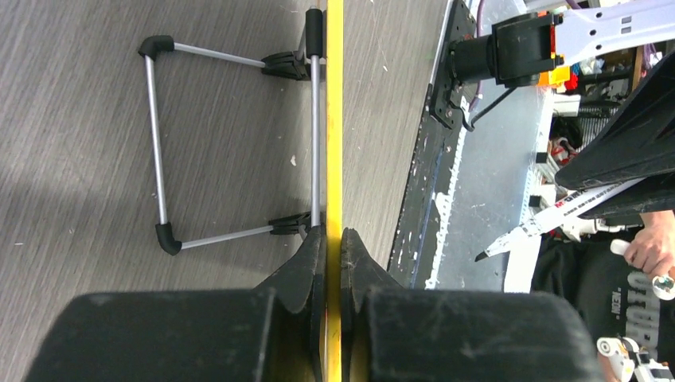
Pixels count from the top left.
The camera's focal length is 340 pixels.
By my estimate, the spot at 158,173 is 252 millimetres from the camera.
The spot at 501,167 has a depth from the camera of 710 millimetres.
Between the spot at 485,92 and the spot at 513,272, the one that comes first in depth is the spot at 485,92.
Looking through the camera, the spot at 165,49 is about 249 millimetres away.
From the spot at 187,101 to the spot at 501,167 it is 637 millimetres.
Between the spot at 187,101 and the spot at 78,186, the one lying at greater depth is the spot at 187,101.
